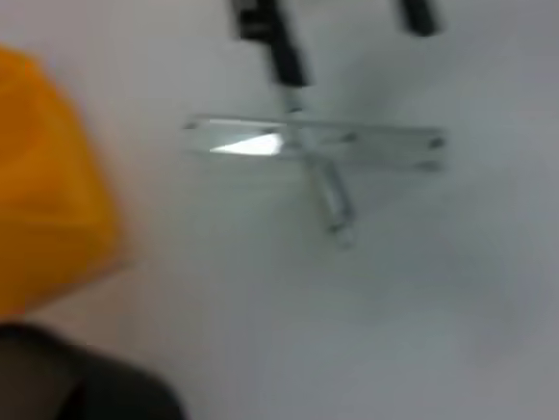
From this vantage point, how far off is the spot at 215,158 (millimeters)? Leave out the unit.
377

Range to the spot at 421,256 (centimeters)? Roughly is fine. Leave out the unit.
32

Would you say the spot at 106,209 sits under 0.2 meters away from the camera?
no

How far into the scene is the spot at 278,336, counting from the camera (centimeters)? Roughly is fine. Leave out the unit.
32

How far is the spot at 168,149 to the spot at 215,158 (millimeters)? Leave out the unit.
35

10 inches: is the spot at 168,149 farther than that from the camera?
yes

